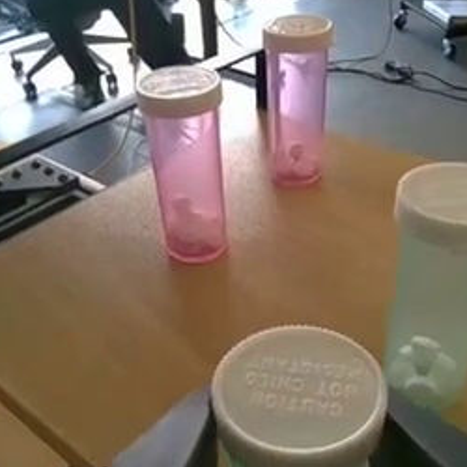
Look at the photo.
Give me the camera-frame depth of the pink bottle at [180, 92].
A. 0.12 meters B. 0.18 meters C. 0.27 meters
B
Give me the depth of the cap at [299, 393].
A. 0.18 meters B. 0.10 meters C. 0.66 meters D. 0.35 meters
B
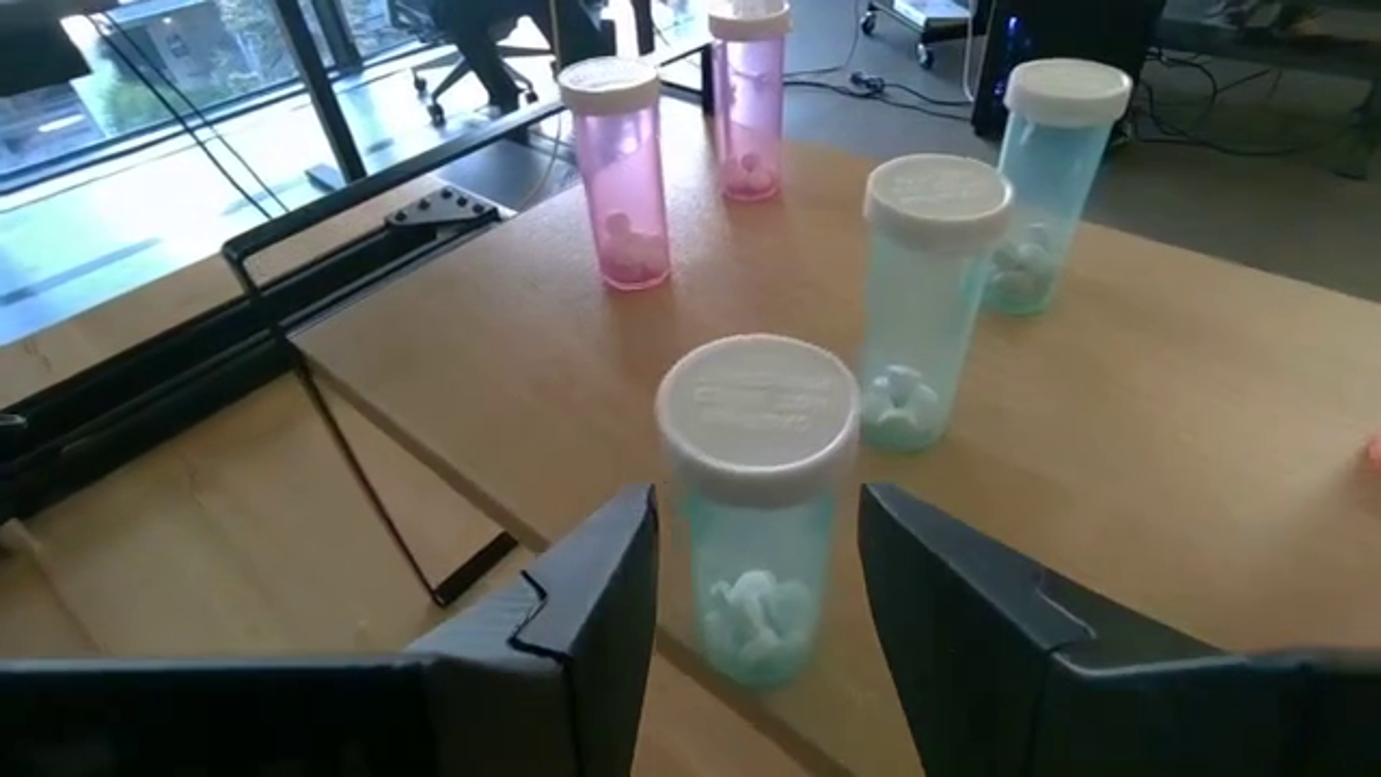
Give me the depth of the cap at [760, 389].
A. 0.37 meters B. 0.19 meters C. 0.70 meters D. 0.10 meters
D
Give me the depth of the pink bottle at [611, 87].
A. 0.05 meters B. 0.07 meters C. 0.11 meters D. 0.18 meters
D
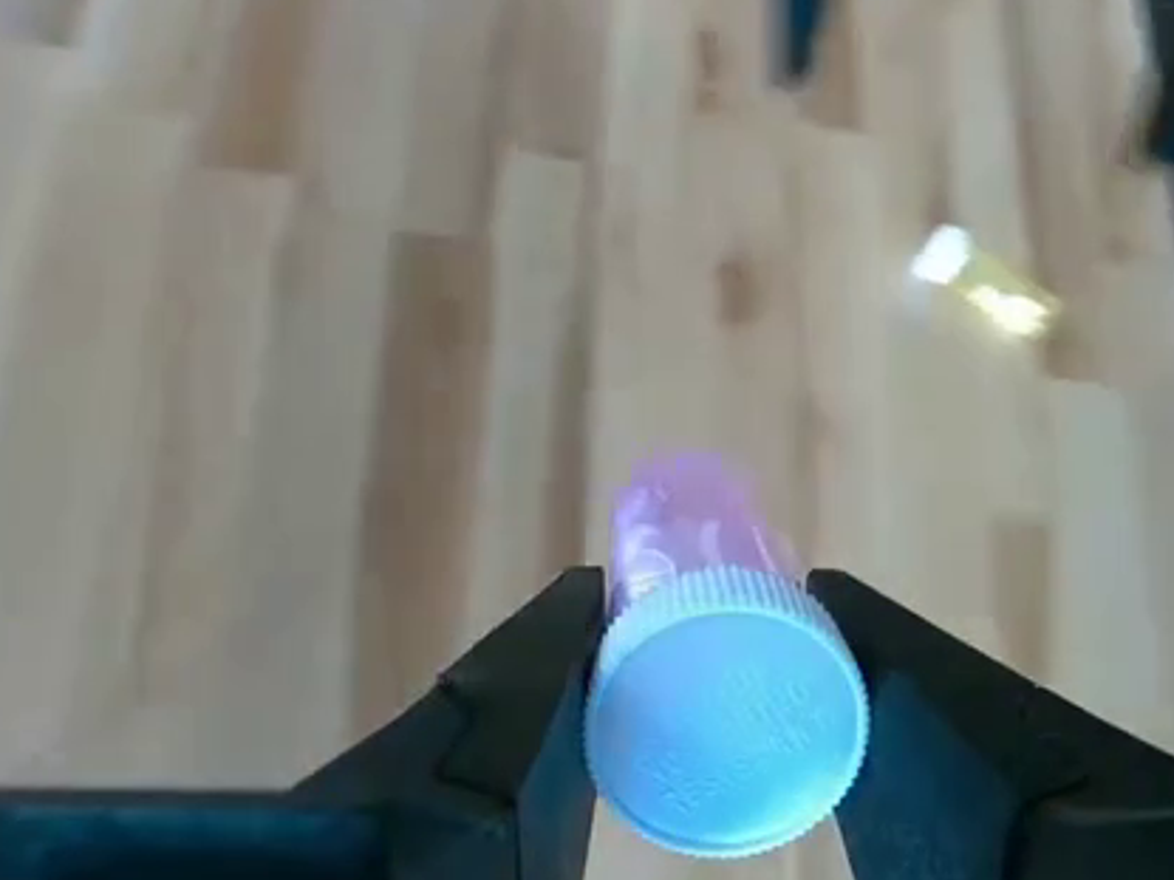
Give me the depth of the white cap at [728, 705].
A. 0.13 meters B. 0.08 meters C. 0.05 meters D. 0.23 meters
B
